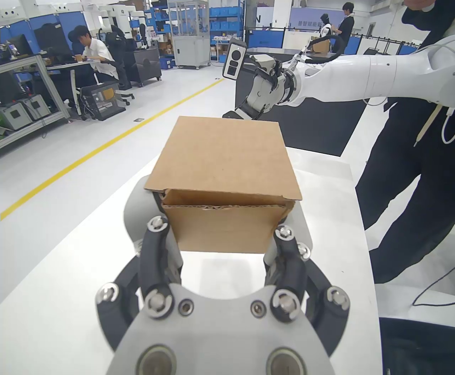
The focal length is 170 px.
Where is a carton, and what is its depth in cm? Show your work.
Location: (222, 177)
Edge pixels: (146, 182), (299, 187)
Apparent size = sqrt((299 - 146)**2 + (187 - 182)**2) = 153 px
Real size ~ 8.5 cm
Depth = focal length * real size / apparent size = 170 * 8.5 / 153 = 9.4 cm
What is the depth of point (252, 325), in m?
0.054
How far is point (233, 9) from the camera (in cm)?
489.6
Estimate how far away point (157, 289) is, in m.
0.063
